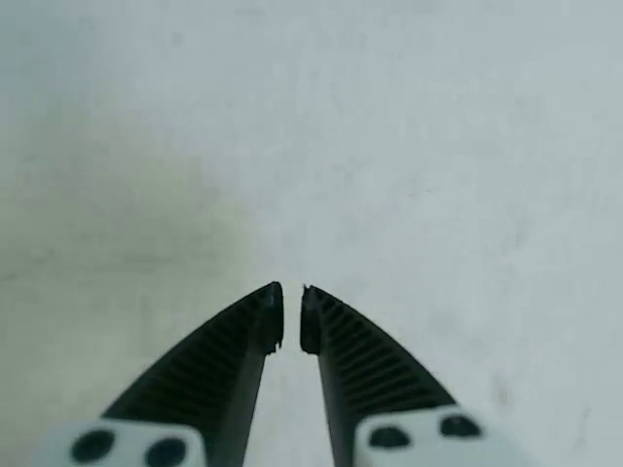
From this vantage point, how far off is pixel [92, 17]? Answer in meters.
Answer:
0.196 m.
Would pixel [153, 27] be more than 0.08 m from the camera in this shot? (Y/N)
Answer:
Y.
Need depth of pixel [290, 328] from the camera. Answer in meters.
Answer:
0.191 m.
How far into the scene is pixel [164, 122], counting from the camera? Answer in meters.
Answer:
0.194 m.
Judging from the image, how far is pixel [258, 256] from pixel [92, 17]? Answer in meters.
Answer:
0.130 m.
